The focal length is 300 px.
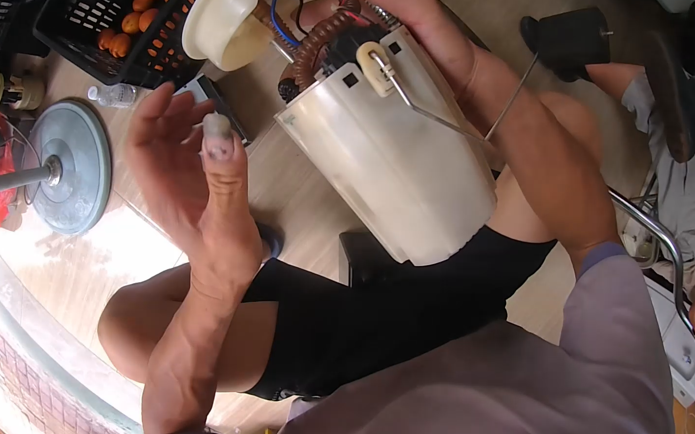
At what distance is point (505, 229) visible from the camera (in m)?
0.341

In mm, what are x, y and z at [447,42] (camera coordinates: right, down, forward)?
(62, -103, 149)

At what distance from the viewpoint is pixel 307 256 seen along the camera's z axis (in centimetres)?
74.9

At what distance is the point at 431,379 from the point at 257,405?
2.698 feet

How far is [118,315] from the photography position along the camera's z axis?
0.869 ft

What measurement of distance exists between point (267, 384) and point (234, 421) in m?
0.762

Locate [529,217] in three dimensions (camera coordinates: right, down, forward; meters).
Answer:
(0.221, 0.000, 0.315)

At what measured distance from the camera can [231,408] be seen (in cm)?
87.7

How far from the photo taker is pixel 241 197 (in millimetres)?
155

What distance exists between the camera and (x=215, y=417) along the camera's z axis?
0.872 m

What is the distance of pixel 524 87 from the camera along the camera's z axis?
0.602ft

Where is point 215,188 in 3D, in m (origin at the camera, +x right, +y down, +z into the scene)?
(-0.068, -0.015, 0.145)

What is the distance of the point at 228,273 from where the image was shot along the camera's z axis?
182 mm

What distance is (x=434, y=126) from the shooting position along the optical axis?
5.79 inches
